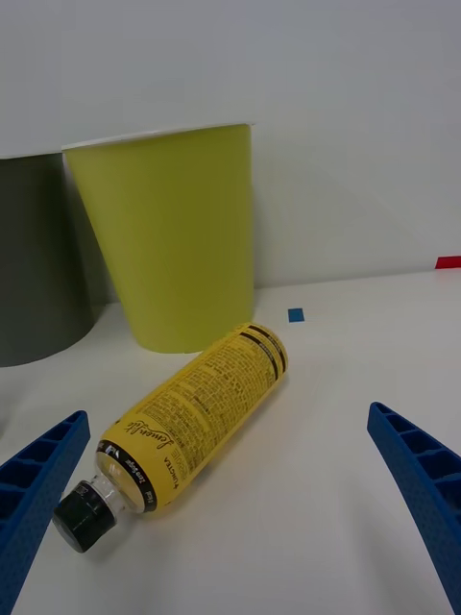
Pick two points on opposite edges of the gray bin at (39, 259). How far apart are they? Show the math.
Actual size: about 23.5 cm
Edges: (47, 155), (47, 356)
Size in the image = 356 - 155 = 201 px
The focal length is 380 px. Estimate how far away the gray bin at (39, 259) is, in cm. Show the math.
Depth = focal length * actual size / size in the image = 380 * 23.5 / 201 = 44.4 cm
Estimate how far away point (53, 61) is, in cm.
45.3
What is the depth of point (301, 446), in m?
0.284
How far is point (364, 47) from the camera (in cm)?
43.2
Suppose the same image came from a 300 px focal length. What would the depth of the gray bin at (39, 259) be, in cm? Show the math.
Depth = focal length * actual size / size in the image = 300 * 23.5 / 201 = 35.1 cm
